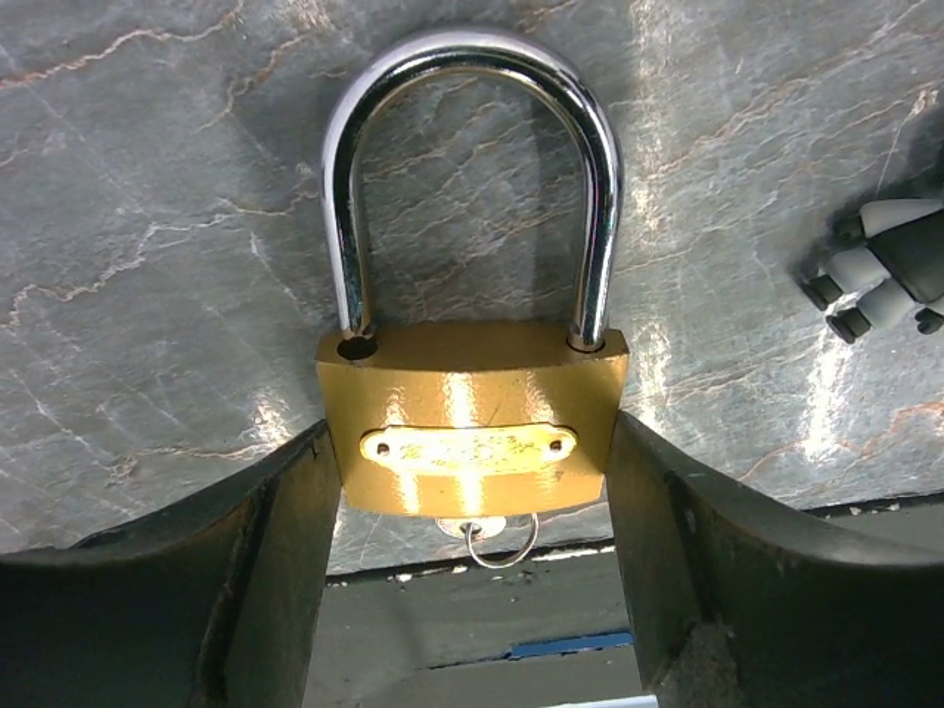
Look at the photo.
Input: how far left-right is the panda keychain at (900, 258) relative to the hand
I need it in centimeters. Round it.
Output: 8 centimeters right.
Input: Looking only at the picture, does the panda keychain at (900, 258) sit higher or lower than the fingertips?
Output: Higher.
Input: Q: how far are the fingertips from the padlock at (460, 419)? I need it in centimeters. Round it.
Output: ~3 centimeters.
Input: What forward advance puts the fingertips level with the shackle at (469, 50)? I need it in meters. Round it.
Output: ~0.01 meters.
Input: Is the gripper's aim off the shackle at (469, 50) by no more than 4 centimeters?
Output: No.
